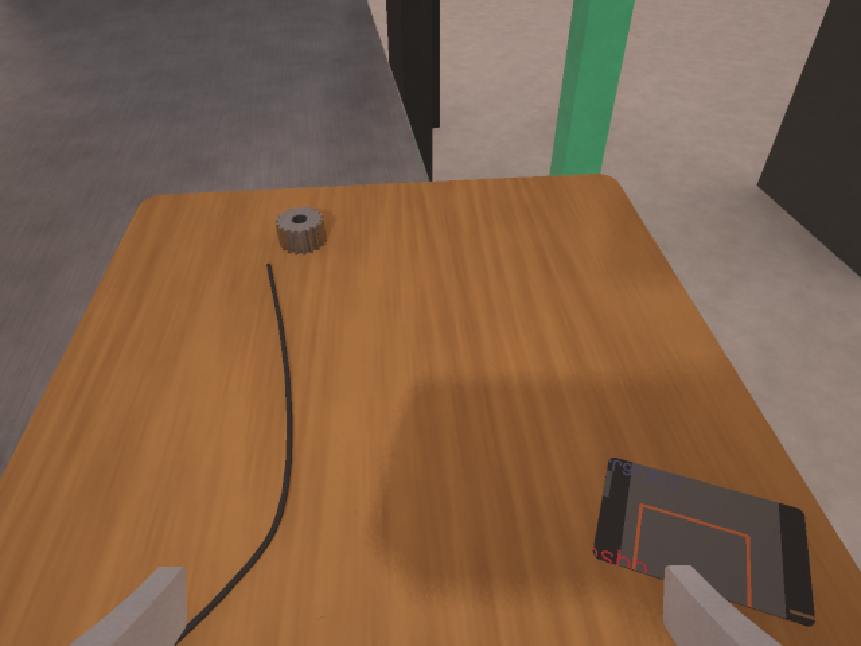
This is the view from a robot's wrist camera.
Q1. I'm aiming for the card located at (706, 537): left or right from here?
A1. right

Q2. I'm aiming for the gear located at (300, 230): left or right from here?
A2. left

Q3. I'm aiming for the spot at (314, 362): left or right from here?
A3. left

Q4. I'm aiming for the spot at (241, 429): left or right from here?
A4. left

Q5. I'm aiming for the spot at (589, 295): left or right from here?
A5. right

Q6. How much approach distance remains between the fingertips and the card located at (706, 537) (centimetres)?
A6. around 13.0 centimetres

